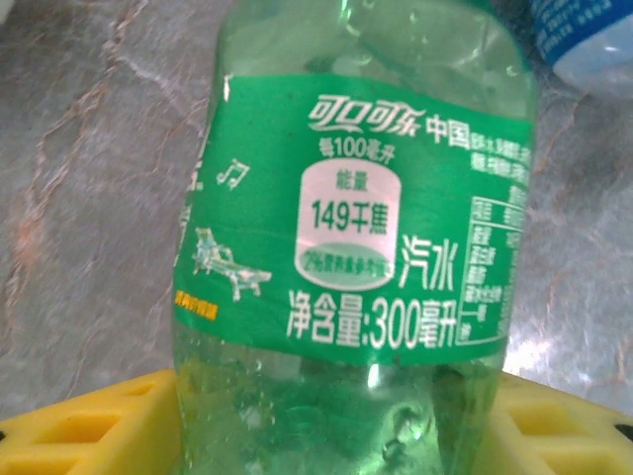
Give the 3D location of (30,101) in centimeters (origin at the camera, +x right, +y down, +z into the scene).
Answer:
(-8.4, -4.1, 11.5)

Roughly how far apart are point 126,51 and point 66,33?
0.019 m

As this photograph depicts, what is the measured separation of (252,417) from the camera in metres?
0.061

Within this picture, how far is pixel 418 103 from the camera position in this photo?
0.061m

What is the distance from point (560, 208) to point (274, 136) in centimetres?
8.8

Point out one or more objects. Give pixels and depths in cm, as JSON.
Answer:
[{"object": "green bottle", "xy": [356, 258], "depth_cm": 5.8}]

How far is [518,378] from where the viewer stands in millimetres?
78

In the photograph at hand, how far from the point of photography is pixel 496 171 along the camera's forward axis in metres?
0.064

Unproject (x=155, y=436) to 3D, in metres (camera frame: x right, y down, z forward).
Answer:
(-0.028, 0.036, 0.070)

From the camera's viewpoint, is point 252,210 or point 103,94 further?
point 103,94

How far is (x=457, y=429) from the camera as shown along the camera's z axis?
6.3 centimetres

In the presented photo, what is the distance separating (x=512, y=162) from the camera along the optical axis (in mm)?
66

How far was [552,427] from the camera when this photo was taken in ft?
0.225

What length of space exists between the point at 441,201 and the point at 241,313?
36 millimetres

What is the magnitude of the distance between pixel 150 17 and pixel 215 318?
0.312ft

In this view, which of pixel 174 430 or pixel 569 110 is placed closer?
pixel 174 430

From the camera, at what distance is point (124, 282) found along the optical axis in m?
0.116
